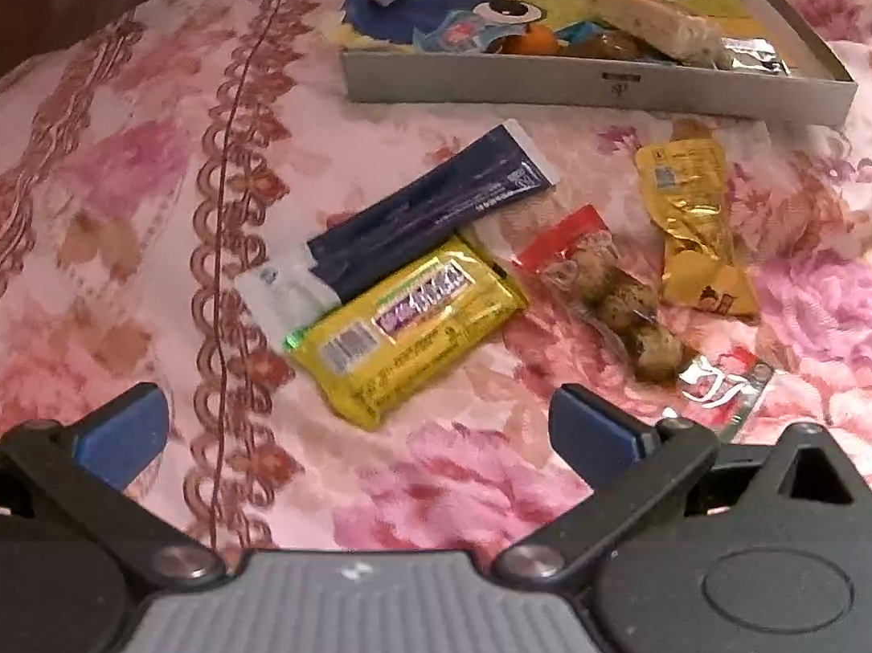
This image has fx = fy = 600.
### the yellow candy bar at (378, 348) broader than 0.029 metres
Yep.

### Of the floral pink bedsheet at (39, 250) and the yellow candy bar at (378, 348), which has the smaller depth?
The yellow candy bar, I think.

